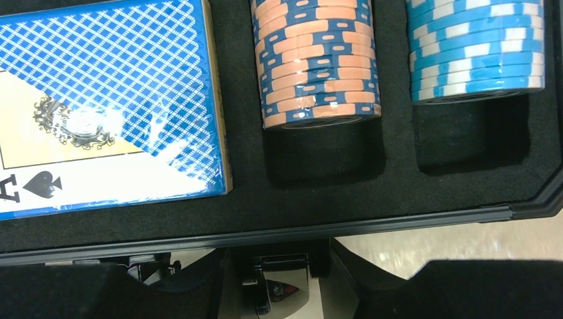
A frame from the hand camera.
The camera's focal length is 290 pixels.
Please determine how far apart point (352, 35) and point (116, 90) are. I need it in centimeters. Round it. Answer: 7 cm
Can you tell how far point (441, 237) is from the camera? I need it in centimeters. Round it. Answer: 15 cm
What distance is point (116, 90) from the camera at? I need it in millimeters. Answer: 90 mm
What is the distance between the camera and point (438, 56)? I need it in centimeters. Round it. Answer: 9 cm
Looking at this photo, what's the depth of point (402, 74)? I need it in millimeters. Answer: 99 mm
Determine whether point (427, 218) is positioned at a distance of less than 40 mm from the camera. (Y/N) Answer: N
